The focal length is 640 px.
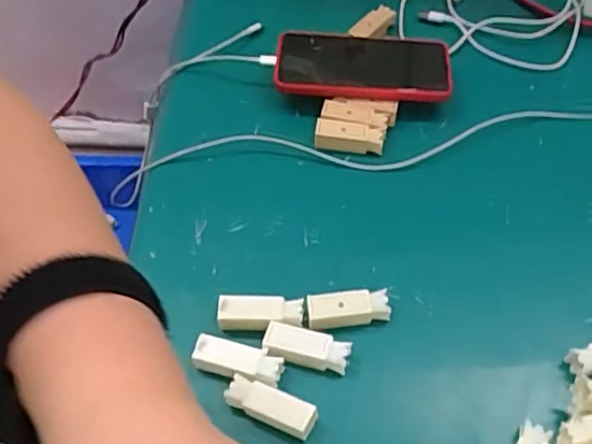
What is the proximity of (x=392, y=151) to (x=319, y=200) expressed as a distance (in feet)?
0.29

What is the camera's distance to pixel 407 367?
0.47 metres

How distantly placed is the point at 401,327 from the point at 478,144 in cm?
20.1

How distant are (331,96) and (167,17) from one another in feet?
1.85

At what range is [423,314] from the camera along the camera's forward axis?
0.50 m

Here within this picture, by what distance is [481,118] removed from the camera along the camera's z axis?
59.9cm

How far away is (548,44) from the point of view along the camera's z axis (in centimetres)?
67.1

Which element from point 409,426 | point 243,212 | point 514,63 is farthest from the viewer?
point 514,63

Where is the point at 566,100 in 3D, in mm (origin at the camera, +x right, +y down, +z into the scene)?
(273, -122, 622)

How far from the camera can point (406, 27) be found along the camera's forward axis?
71.1 centimetres

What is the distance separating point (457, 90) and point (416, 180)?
0.13 meters

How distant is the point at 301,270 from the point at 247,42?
30.0cm

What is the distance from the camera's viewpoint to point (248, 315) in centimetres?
48.0

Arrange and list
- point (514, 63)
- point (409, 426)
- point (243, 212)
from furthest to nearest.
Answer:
point (514, 63) → point (243, 212) → point (409, 426)

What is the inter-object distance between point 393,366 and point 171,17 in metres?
0.78

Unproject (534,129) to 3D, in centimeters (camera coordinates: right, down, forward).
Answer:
(23.0, -8.9, 59.6)

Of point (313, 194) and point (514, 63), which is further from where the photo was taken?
point (514, 63)

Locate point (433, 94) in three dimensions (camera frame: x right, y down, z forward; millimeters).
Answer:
(131, -120, 598)

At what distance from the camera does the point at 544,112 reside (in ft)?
2.01

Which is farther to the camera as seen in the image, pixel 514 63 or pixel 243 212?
pixel 514 63

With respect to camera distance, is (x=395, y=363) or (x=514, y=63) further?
(x=514, y=63)

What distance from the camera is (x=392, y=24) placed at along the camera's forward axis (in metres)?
0.70

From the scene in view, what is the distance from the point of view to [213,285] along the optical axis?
1.655ft
